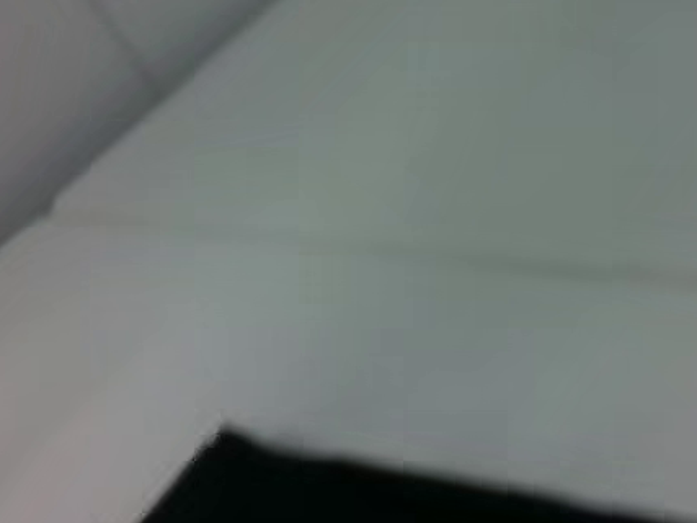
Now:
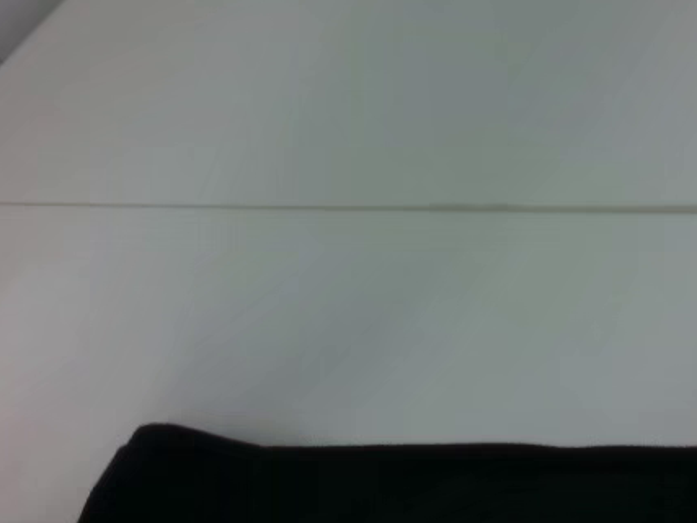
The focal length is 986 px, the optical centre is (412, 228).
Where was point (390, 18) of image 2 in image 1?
[529, 82]
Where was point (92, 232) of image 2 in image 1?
[240, 260]
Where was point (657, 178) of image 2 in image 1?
out of view
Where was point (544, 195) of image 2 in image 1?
[670, 264]
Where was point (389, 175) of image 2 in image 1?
[520, 232]
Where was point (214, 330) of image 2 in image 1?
[350, 362]
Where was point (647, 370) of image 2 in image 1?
out of view
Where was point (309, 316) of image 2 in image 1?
[439, 357]
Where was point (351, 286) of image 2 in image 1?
[480, 333]
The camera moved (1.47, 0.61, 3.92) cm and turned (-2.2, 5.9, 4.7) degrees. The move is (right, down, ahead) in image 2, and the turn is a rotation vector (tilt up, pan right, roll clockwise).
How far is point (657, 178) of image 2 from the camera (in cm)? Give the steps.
Same point in image 1: out of view, so can't triangulate
Estimated depth: about 42.4 cm
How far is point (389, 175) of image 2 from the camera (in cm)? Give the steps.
Same point in image 1: (520, 232)
Lens distortion: small
Without the rotation = (520, 232) rotated by (2.2, -5.9, -4.7) degrees = (417, 190)
Parallax in x = 417 - 389 = 28 px
Pixels from centre = 417 - 412 = 5 px
Depth = (focal length * move right - pixels from centre * move ahead) / parallax = (986 * 1.47 - 5 * 3.92) / 28 = (1449.42 - 19.6) / 28 = 1429.82 / 28 = 51.1 cm
